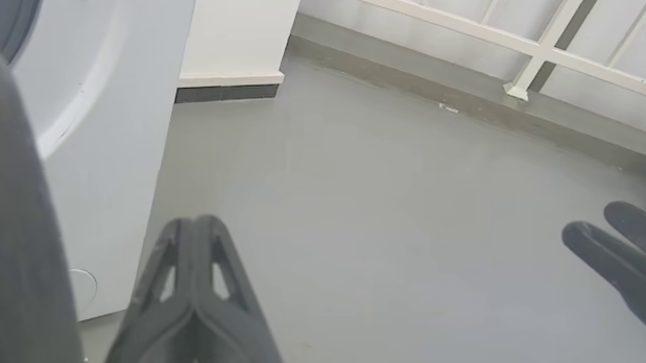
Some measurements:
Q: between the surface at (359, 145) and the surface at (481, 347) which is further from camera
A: the surface at (359, 145)
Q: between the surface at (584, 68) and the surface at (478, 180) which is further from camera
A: the surface at (584, 68)
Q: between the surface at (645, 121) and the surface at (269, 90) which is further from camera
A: the surface at (645, 121)
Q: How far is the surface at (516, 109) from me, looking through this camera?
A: about 2.01 m
